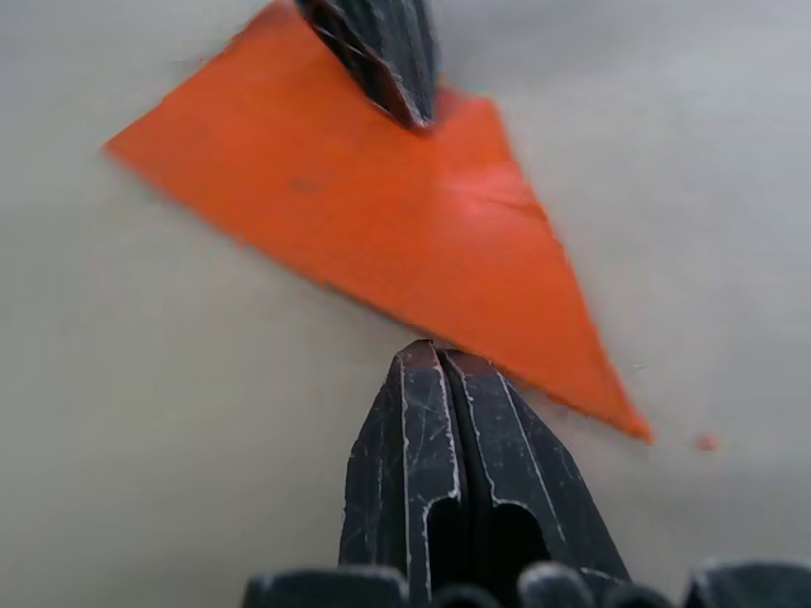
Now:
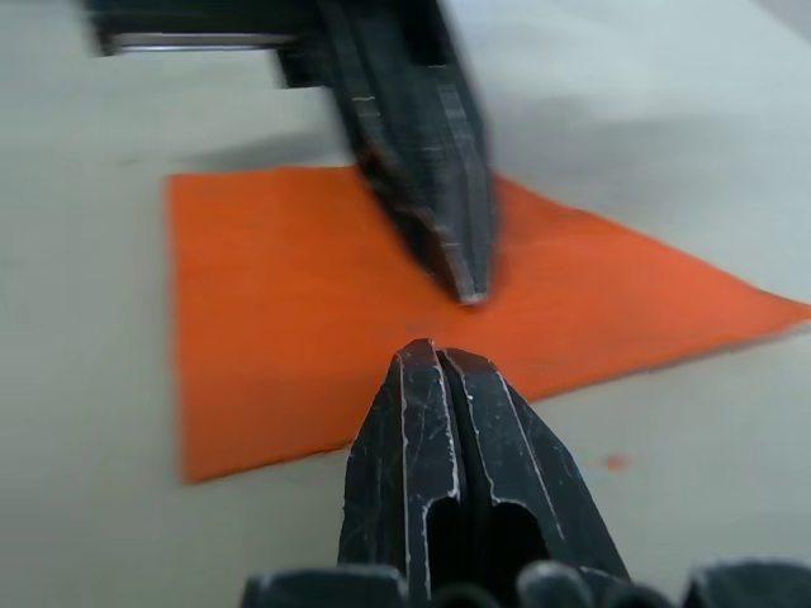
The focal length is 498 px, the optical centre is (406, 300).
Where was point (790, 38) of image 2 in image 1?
out of view
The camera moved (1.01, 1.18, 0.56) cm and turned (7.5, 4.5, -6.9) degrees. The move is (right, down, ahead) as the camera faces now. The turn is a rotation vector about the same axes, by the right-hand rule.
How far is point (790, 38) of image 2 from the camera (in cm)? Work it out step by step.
In image 1: out of view, so can't triangulate
Estimated depth ~ 20.7 cm
